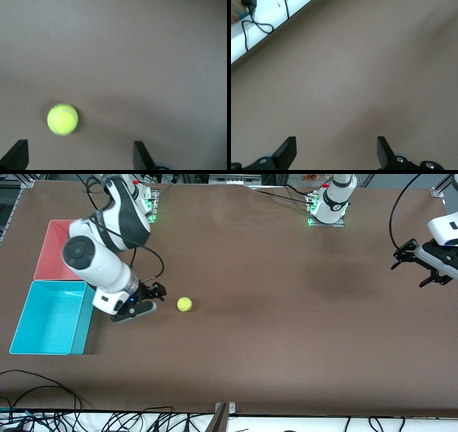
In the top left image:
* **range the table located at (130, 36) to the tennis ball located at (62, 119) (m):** 0.24
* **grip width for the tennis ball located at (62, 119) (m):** 0.07
